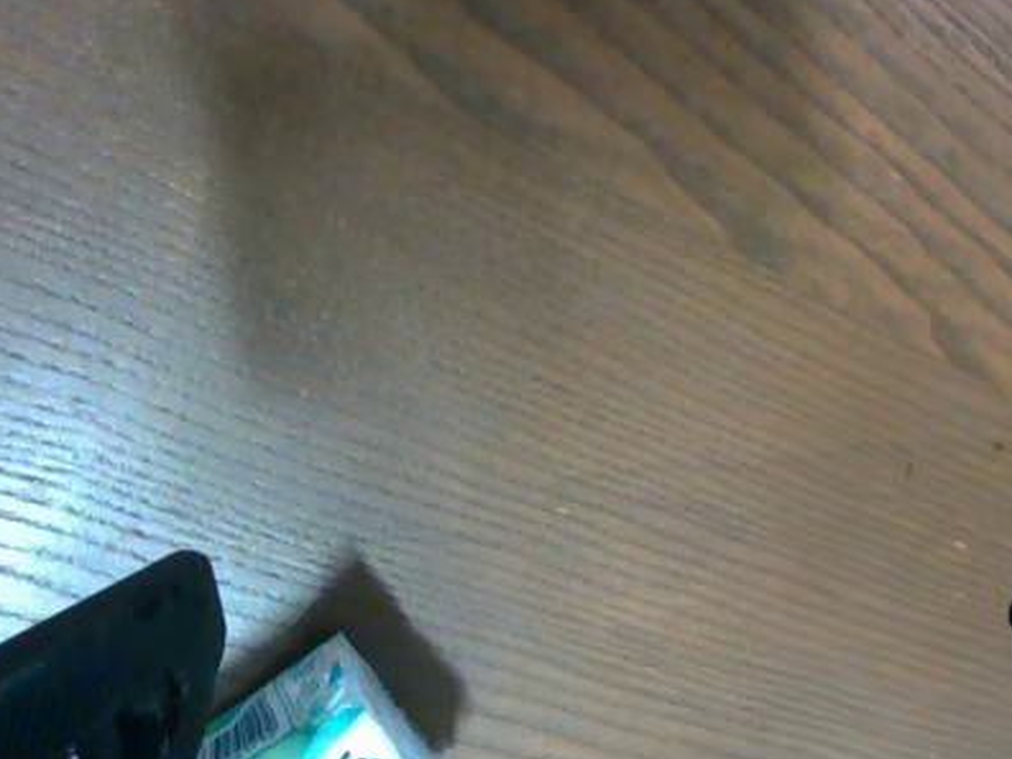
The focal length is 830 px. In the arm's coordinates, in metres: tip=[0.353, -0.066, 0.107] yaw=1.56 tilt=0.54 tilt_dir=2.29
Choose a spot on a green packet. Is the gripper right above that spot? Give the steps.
Green packet: at (323, 719)
Going straight down, the gripper lands at: (407, 397)
Offset right in the image ≈ -0.024 m
Offset up in the image ≈ -0.063 m
Image right, in the arm's axes = (cos(yaw), sin(yaw)) = (cos(1.56), sin(1.56)) = (0.011, 1.000)
Image up, in the arm's axes = (-sin(yaw), cos(yaw)) = (-1.000, 0.011)
Move = offset right · image right + offset up · image up = -0.024 · (0.011, 1.000) + (-0.063) · (-1.000, 0.011) = (0.063, -0.025) m
New position = tip + move = (0.353, -0.066) + (0.063, -0.025) = (0.416, -0.091) m
Distance to move = √(0.063² + (-0.025)²) = 0.068 m
Lined up (within 0.02 m)? 0.068 ≥ 0.02, so no
